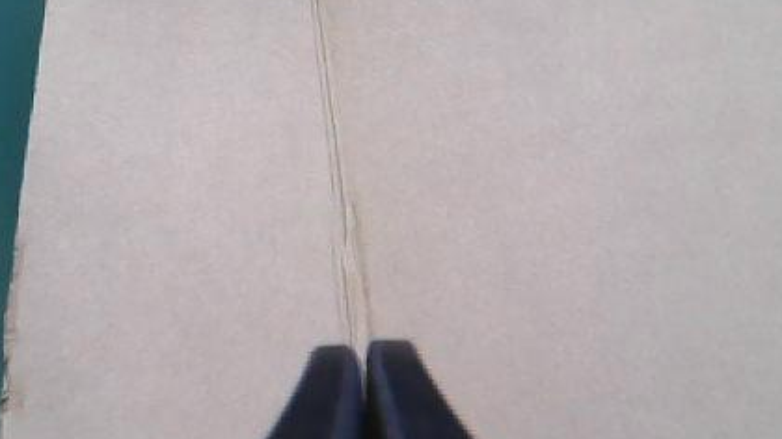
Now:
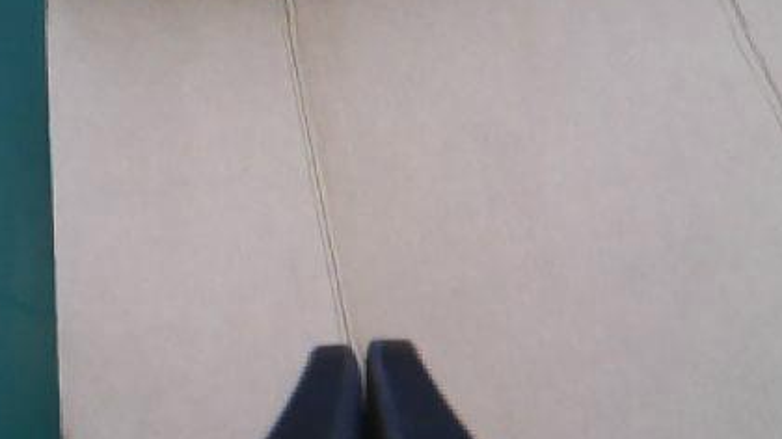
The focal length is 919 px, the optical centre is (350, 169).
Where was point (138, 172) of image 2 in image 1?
[141, 41]
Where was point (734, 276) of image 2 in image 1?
[773, 147]
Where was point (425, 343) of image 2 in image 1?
[426, 204]
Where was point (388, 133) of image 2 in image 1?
[403, 14]
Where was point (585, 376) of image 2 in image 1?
[602, 239]
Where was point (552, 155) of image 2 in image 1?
[575, 33]
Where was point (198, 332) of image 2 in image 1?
[182, 186]
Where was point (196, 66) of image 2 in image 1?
out of view
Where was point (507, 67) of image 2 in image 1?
out of view
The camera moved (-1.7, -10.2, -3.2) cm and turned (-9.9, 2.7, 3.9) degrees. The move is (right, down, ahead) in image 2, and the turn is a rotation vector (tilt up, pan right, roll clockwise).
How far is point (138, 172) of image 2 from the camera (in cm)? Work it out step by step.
In image 1: (141, 41)
Lens distortion: small
Corrected for the turn = (141, 41) rotated by (9.9, -2.7, -3.9) degrees = (71, -112)
Parallax in y = -112 − 172 = -284 px
Pixels from centre = -112 − 169 = -281 px
Depth = (focal length × move down − pixels from centre × move ahead) / parallax = (919 × (-10.2) − (-281) × (-3.2)) / (-284) = (-9373.8 − 899.2) / (-284) = -10273 / (-284) = 36.2 cm
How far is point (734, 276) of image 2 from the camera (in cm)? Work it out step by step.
In image 1: (773, 147)
Lens distortion: small
Corrected for the turn = (773, 147) rotated by (9.9, -2.7, -3.9) degrees = (722, -40)
Parallax in y = -40 − 276 = -316 px
Pixels from centre = -40 − 169 = -209 px
Depth = (focal length × move down − pixels from centre × move ahead) / parallax = (919 × (-10.2) − (-209) × (-3.2)) / (-316) = (-9373.8 − 668.8) / (-316) = -10042.6 / (-316) = 31.8 cm
